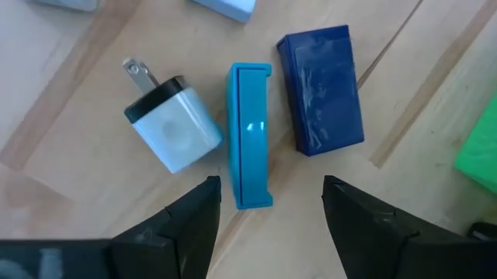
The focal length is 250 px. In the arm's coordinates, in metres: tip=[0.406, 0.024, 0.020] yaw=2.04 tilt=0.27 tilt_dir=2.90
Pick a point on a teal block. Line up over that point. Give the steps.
Teal block: at (250, 158)
Where the gripper would land: (274, 185)
Gap right in the picture: about -0.010 m
Gap up in the picture: about 0.013 m
Picture right, in the arm's axes = (cos(yaw), sin(yaw)) = (cos(2.04), sin(2.04)) = (-0.452, 0.892)
Picture up, in the arm's axes = (-sin(yaw), cos(yaw)) = (-0.892, -0.452)
Move = gap right * picture right + gap up * picture up = -0.010 * (-0.452, 0.892) + 0.013 * (-0.892, -0.452) = (-0.007, -0.015) m
Goal = tip + move = (0.406, 0.024) + (-0.007, -0.015) = (0.399, 0.009) m
Distance to move = sqrt((-0.007)^2 + (-0.015)^2) = 0.017 m
Lined up before the move (within 0.02 m)? 0.017 < 0.02, so yes
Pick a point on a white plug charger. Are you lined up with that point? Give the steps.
White plug charger: at (172, 127)
Where the gripper would land: (274, 185)
Gap right in the picture: about -0.042 m
Gap up in the picture: about 0.026 m
Picture right, in the arm's axes = (cos(yaw), sin(yaw)) = (cos(2.04), sin(2.04)) = (-0.452, 0.892)
Picture up, in the arm's axes = (-sin(yaw), cos(yaw)) = (-0.892, -0.452)
Move = gap right * picture right + gap up * picture up = -0.042 * (-0.452, 0.892) + 0.026 * (-0.892, -0.452) = (-0.004, -0.049) m
Goal = tip + move = (0.406, 0.024) + (-0.004, -0.049) = (0.402, -0.025) m
Distance to move = sqrt((-0.004)^2 + (-0.049)^2) = 0.049 m
Lined up (within 0.02 m)? 0.049 >= 0.02, so no
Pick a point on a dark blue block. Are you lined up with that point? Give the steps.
Dark blue block: at (320, 88)
Where the gripper would land: (274, 185)
Gap right in the picture: about 0.028 m
Gap up in the picture: about 0.043 m
Picture right, in the arm's axes = (cos(yaw), sin(yaw)) = (cos(2.04), sin(2.04)) = (-0.452, 0.892)
Picture up, in the arm's axes = (-sin(yaw), cos(yaw)) = (-0.892, -0.452)
Move = gap right * picture right + gap up * picture up = 0.028 * (-0.452, 0.892) + 0.043 * (-0.892, -0.452) = (-0.051, 0.006) m
Goal = tip + move = (0.406, 0.024) + (-0.051, 0.006) = (0.355, 0.030) m
Distance to move = sqrt((-0.051)^2 + 0.006^2) = 0.051 m
Lined up (within 0.02 m)? 0.051 >= 0.02, so no
